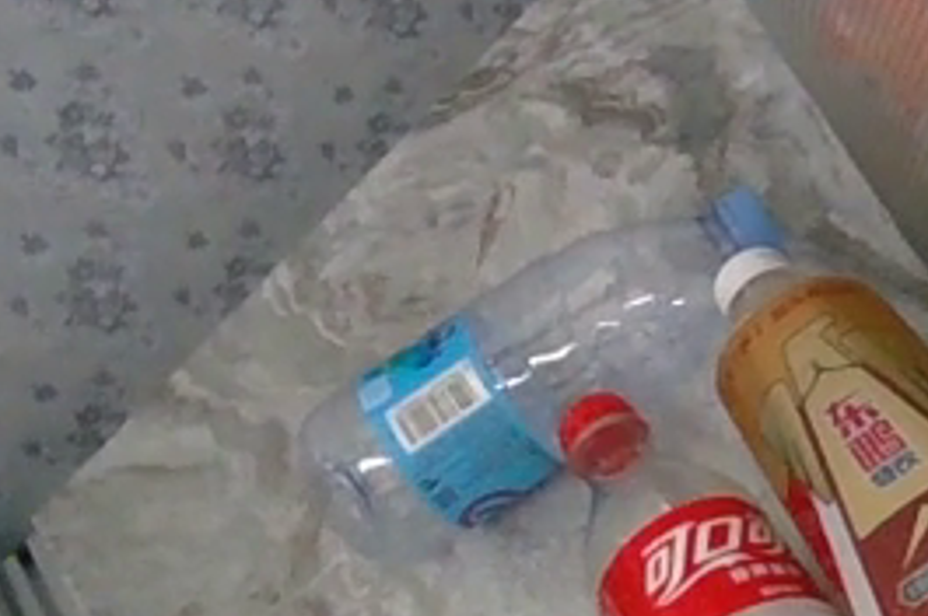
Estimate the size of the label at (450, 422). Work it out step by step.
True size ≈ 7.0 cm
Edges: (401, 350), (508, 506)
Apparent size = √((508 - 401)² + (506 - 350)²) = 189 px
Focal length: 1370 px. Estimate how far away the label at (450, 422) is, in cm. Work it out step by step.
Distance from the camera = focal length · true size / apparent size = 1370 · 7.0 / 189 = 50.7 cm
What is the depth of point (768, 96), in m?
0.607
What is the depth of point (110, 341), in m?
0.753
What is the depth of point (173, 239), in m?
0.751
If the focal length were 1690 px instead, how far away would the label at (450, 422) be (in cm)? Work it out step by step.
Distance from the camera = focal length · true size / apparent size = 1690 · 7.0 / 189 = 62.6 cm
